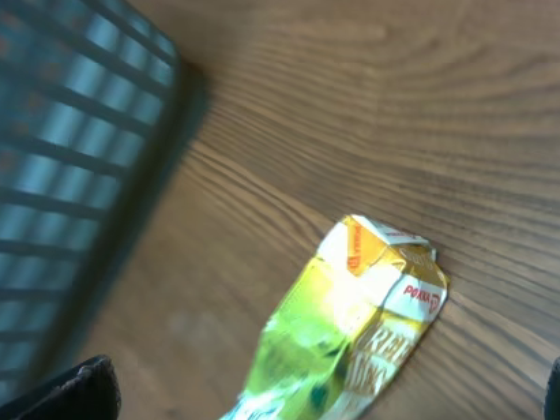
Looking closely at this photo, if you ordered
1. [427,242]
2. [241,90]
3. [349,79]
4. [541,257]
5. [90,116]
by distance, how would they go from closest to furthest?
[541,257]
[427,242]
[349,79]
[90,116]
[241,90]

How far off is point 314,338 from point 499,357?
3.16 inches

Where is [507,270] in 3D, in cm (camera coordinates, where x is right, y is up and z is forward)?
(10.1, -2.7, 18.6)

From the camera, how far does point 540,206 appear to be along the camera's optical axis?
18.3 cm

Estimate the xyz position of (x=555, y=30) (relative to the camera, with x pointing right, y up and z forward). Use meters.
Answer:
(0.133, 0.087, 0.200)

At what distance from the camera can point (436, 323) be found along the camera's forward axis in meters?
0.201

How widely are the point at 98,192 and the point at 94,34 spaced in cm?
10.8

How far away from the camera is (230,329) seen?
287mm

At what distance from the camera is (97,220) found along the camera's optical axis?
0.343 metres

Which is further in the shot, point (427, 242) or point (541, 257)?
point (427, 242)

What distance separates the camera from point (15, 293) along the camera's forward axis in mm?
327

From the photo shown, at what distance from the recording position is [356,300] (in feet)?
0.578

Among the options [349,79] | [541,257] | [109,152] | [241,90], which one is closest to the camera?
[541,257]

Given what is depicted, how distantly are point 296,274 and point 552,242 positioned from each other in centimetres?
13.9

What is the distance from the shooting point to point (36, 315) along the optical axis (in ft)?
1.140

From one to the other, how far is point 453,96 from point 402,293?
0.380 ft

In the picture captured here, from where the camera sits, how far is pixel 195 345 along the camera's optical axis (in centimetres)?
30.4

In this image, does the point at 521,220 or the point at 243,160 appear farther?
the point at 243,160

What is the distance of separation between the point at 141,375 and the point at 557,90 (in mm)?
322

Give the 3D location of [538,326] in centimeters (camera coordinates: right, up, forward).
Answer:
(10.8, -4.9, 17.2)

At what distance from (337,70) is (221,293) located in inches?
6.54

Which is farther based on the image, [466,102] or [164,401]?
[164,401]

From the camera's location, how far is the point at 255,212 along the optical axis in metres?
0.301
